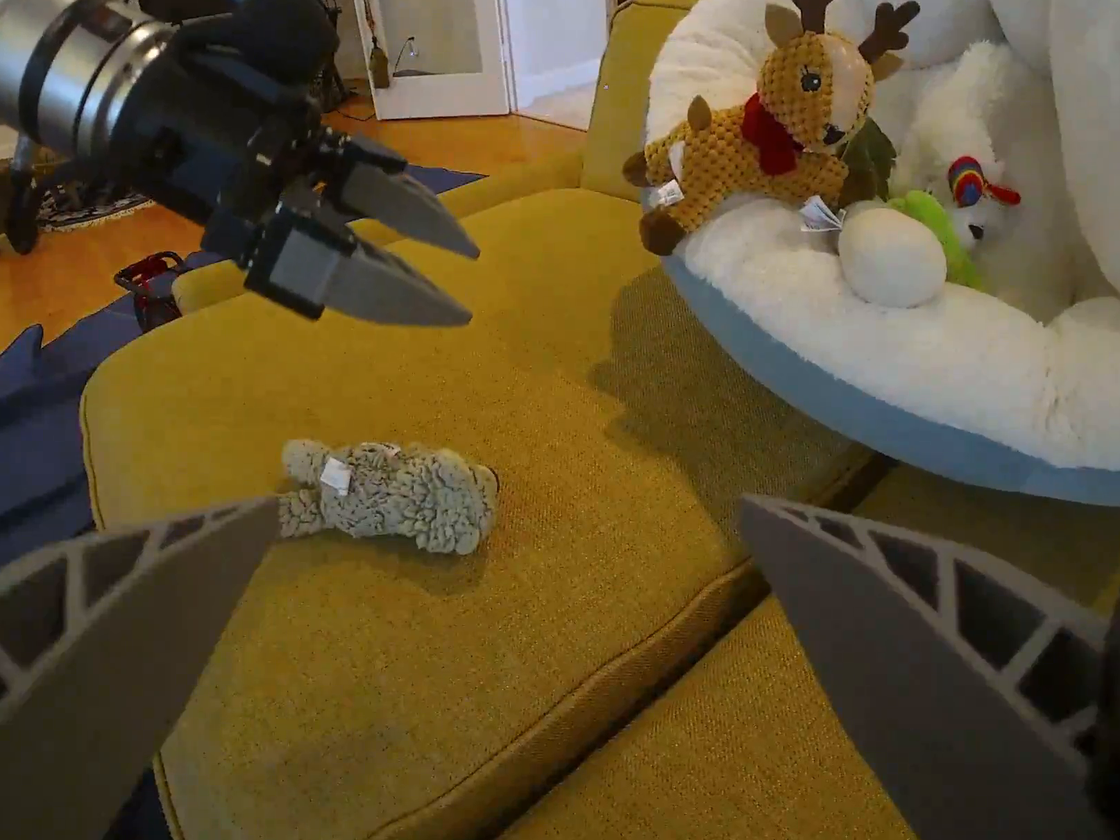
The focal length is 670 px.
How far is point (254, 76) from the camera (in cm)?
27.8
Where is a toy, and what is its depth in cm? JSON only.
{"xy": [425, 494], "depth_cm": 37.4}
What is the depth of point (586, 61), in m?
3.856
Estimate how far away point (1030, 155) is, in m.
0.460
